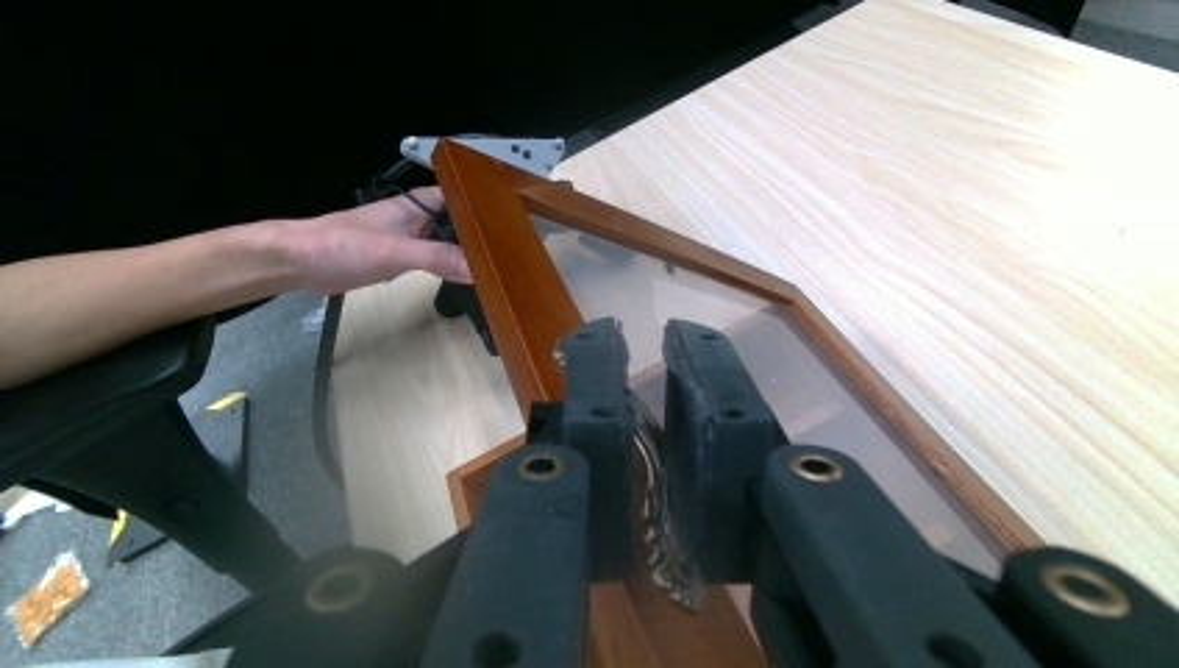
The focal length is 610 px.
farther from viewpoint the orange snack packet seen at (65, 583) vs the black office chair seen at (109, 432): The orange snack packet
